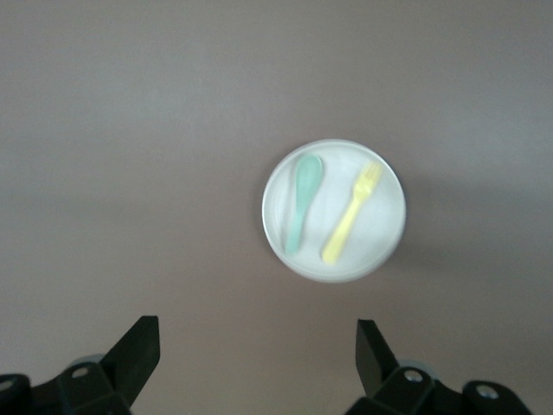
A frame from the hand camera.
Looking from the plate near [377, 229] in the image, is the spoon near [309, 164] up or down?
up
Is a gripper opening of 10 cm too small to fit around the plate near [377, 229]? Write 1 for yes and 0 for no.
1
